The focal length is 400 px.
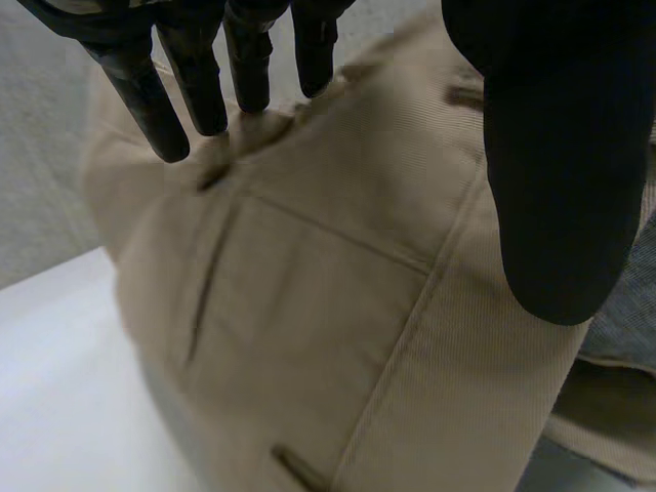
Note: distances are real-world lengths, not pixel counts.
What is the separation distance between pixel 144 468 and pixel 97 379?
0.113 meters

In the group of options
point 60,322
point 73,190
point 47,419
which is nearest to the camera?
point 47,419

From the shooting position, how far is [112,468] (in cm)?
27.1

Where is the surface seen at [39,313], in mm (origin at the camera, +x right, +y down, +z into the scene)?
(-326, 72, 448)

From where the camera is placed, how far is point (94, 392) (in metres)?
0.334

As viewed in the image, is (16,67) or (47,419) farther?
(16,67)

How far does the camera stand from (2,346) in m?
0.395

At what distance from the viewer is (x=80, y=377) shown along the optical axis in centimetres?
34.8

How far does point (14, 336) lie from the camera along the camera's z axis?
1.345 feet

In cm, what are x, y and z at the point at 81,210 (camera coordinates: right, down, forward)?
(-37.2, -5.8, 60.0)

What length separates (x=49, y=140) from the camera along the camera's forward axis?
561mm

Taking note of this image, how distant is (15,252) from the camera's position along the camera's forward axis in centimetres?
55.7

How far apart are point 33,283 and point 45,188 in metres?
0.136

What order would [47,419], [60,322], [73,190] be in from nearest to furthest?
[47,419], [60,322], [73,190]

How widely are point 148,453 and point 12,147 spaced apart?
1.593ft

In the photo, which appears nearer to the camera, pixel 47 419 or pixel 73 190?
pixel 47 419

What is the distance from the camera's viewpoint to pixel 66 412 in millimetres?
317

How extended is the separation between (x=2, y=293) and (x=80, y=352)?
0.259 meters

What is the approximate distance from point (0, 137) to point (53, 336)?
312 millimetres

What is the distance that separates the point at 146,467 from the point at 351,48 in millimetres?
841

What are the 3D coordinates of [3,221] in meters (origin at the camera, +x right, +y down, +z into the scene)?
(-0.444, -0.038, 0.544)

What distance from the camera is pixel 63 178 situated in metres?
0.579
